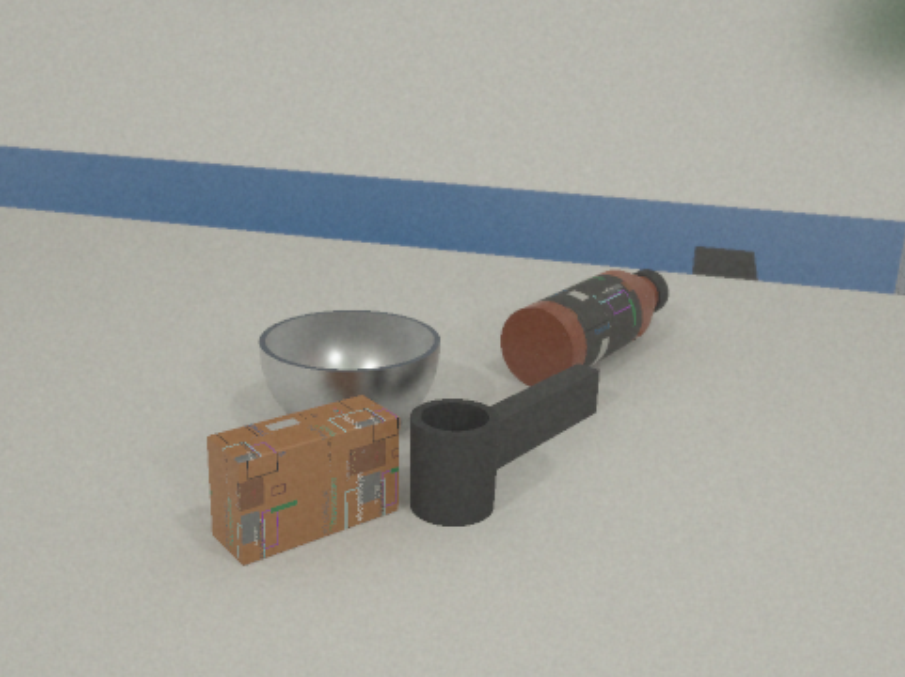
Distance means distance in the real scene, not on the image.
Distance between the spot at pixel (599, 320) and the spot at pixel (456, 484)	186 mm
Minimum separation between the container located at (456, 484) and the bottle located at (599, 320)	117 mm
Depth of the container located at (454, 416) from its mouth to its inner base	33 mm
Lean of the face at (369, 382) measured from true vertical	3°
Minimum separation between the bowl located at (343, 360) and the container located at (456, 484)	33 mm
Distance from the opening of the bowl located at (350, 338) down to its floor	37 mm
